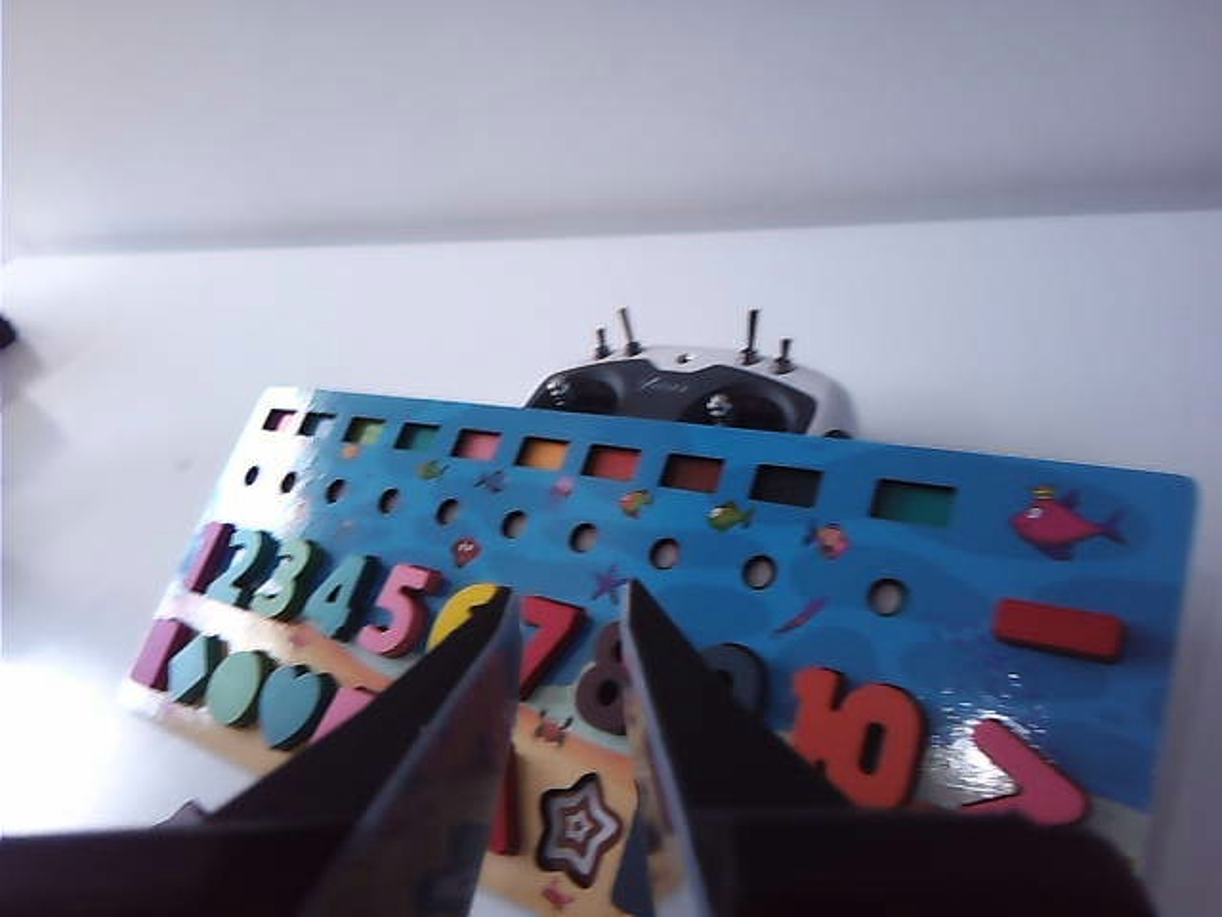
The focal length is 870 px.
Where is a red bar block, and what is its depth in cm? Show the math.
Pixel: (1054, 629)
Opposite edges: (1055, 651), (1063, 606)
Apparent span = √((1063 - 1055)² + (651 - 606)²) = 46 px
True span ≈ 1.3 cm
Depth = focal length · true span / apparent span = 870 · 1.3 / 46 = 24.6 cm
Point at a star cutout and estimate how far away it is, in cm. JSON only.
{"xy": [583, 830], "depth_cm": 29.5}
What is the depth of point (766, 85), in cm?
52.9
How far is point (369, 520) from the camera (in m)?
0.402
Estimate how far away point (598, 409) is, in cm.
39.7
